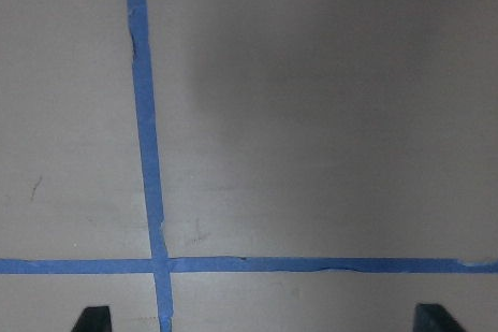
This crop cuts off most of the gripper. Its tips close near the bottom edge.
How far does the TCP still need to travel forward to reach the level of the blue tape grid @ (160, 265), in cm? 14.3
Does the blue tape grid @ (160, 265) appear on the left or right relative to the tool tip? left
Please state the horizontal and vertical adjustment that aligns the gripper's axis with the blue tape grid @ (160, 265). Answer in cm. left: 5.5, then down: 3.5
